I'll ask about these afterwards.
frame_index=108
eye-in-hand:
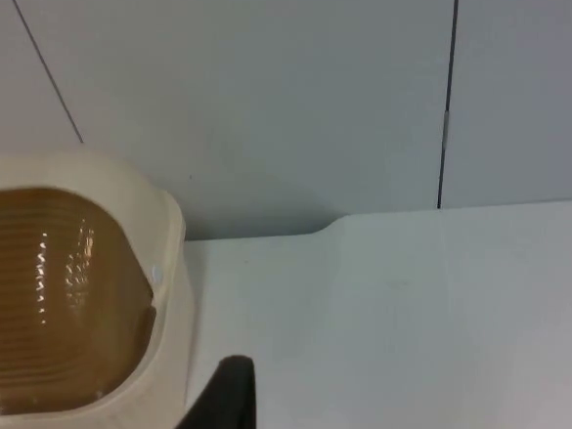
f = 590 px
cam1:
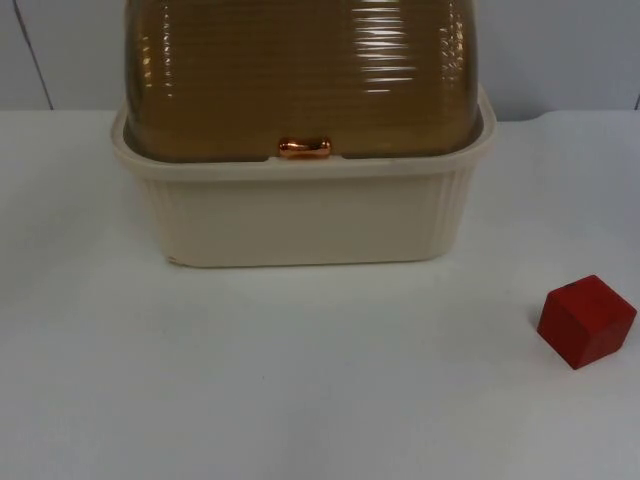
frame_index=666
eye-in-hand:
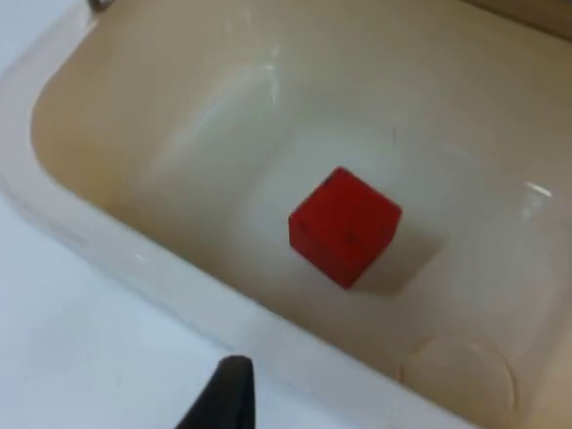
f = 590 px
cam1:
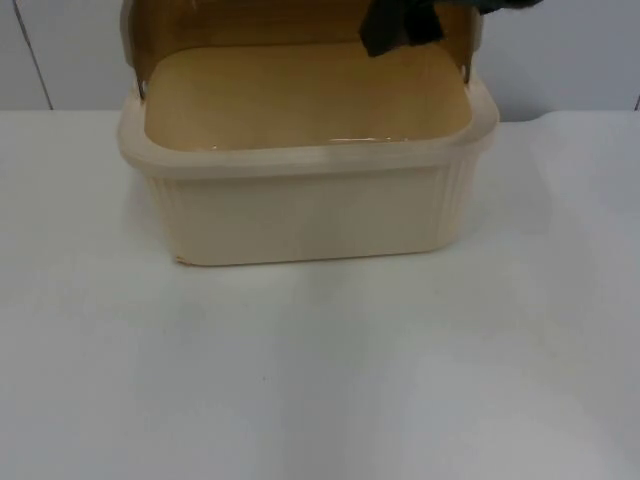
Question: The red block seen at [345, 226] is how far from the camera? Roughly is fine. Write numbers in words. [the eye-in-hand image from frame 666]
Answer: Thirty-six centimetres.

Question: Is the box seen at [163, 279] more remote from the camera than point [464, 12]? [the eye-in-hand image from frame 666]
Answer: No.

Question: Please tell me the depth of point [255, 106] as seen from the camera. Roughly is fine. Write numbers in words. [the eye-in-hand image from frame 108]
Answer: Sixty-two centimetres.

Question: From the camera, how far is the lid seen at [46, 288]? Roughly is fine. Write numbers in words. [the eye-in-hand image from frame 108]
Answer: Forty-five centimetres.

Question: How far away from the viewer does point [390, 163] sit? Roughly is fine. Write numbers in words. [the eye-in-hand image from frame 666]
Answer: Forty-four centimetres.

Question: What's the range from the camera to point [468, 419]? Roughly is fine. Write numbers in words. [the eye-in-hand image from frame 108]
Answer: Fifty-three centimetres.

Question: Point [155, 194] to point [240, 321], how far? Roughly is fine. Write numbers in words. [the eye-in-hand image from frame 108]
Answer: Seventeen centimetres.

